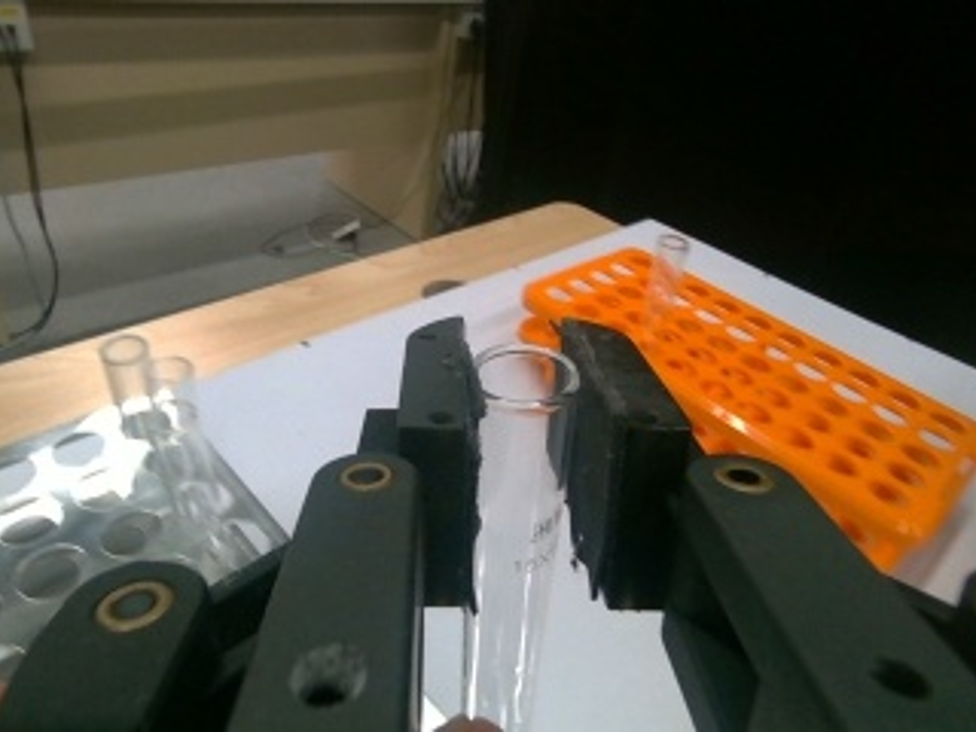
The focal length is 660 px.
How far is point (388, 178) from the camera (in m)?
2.066
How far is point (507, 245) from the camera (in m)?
0.617
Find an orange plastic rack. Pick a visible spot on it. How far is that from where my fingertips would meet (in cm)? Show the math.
Where the fingertips would meet: at (504, 377), depth ≈ 11.2 cm
Orange plastic rack: at (788, 404), depth ≈ 35.0 cm
Ahead = object depth - fingertip depth = 35.0 - 11.2 = 23.8 cm
Right of the fingertips ≈ 17.2 cm
Down from the fingertips ≈ 1.8 cm
Total distance = √(ahead² + right² + down²) = √(23.8² + 17.2² + 1.8²) = 29.4 cm
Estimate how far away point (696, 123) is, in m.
1.227
